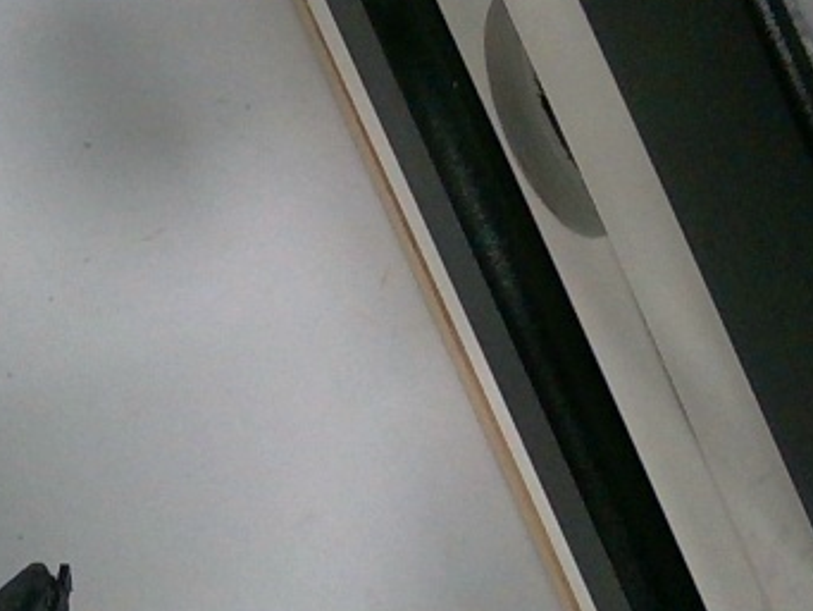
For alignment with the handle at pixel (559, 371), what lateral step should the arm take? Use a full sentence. The horizontal offset in the image from the tool tip to the handle at pixel (559, 371) is 1.4 centimeters right.
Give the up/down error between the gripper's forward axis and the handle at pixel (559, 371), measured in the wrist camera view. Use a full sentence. Viewed through the wrist-mounted camera, the handle at pixel (559, 371) is displaced vertically from the gripper's boresight by 2.4 centimeters up.
